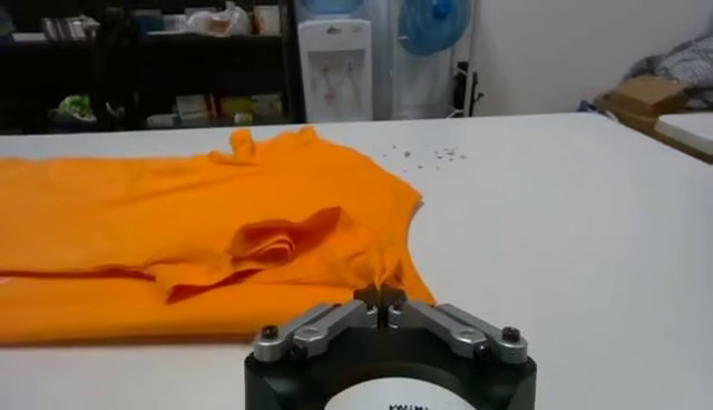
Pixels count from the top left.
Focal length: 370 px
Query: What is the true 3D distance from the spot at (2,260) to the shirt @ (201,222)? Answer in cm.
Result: 15.3 cm
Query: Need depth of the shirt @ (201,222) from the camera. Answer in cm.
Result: 32.0 cm
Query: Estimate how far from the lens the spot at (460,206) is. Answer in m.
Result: 0.354 m
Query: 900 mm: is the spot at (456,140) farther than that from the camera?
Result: No
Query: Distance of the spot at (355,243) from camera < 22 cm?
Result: No
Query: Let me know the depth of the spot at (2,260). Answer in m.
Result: 0.292 m
